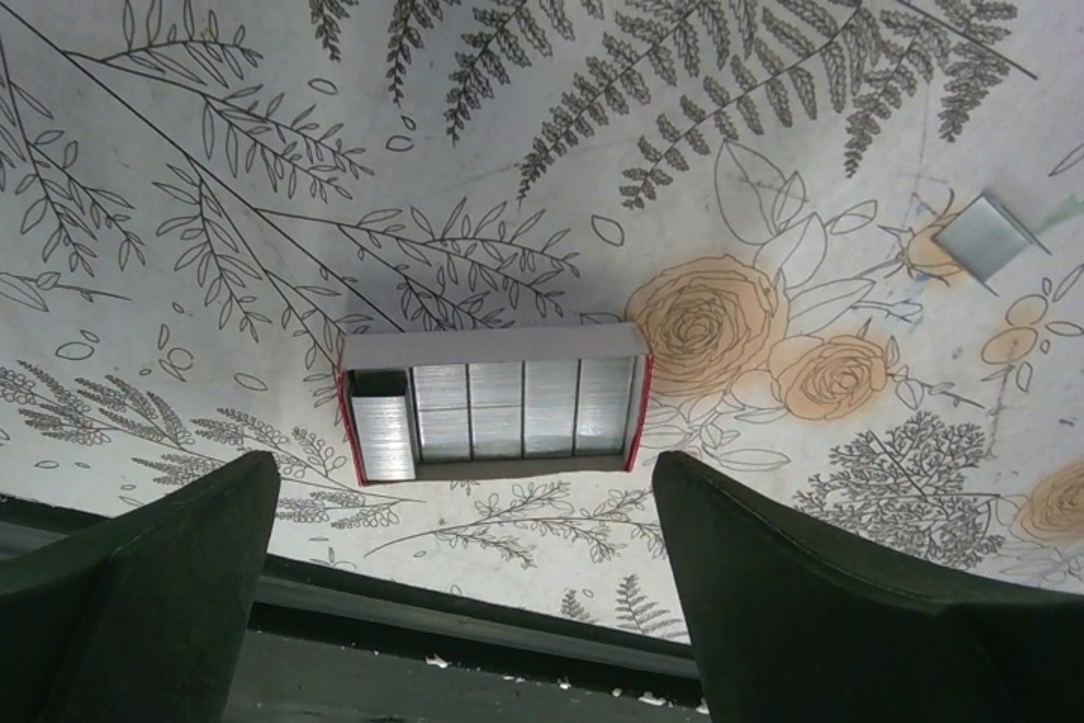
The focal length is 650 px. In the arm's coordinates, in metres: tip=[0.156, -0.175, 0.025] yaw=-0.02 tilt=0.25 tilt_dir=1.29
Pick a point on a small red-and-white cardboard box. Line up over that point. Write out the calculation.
Small red-and-white cardboard box: at (378, 353)
Spot straight below the gripper: (466, 426)
Offset right in the picture ≈ -0.019 m
Offset up in the picture ≈ 0.021 m
Picture right, in the arm's axes = (cos(yaw), sin(yaw)) = (cos(-0.02), sin(-0.02)) = (1.000, -0.020)
Picture up, in the arm's axes = (-sin(yaw), cos(yaw)) = (0.020, 1.000)
Move = offset right × picture right + offset up × picture up = -0.019 × (1.000, -0.020) + 0.021 × (0.020, 1.000) = (-0.019, 0.021) m
New position = tip + move = (0.156, -0.175) + (-0.019, 0.021) = (0.137, -0.154) m
Distance to move = √((-0.019)² + 0.021²) = 0.028 m
Lined up already (within 0.02 m)? 0.028 ≥ 0.02, so no
